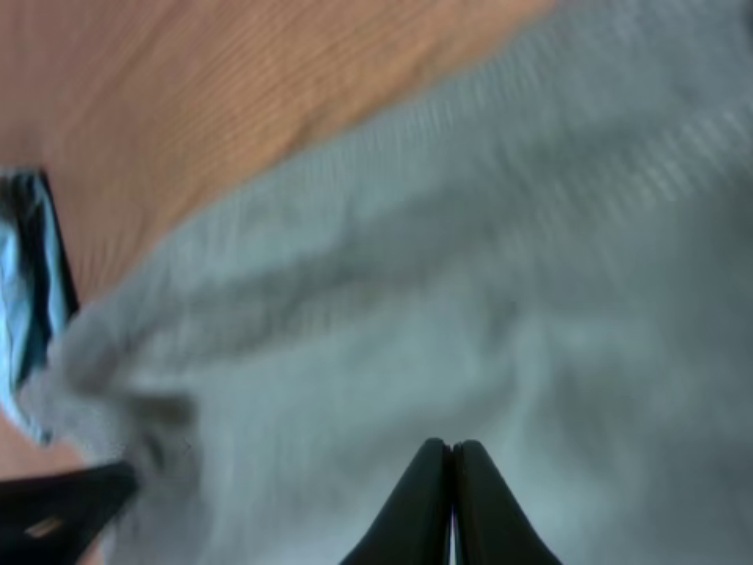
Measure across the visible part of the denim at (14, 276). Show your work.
Physical size ≈ 22.0 cm
Opposite edges: (14, 171), (14, 421)
Size in pixels = 421 − 171 = 250 px
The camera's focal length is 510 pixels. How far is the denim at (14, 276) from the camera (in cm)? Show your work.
Depth = focal length × physical size ÷ size in pixels = 510 × 22.0 ÷ 250 = 44.9 cm
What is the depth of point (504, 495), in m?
0.070
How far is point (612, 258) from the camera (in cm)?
14.2
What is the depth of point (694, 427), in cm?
13.6
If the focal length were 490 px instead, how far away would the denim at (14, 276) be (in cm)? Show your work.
Depth = focal length × physical size ÷ size in pixels = 490 × 22.0 ÷ 250 = 43.1 cm
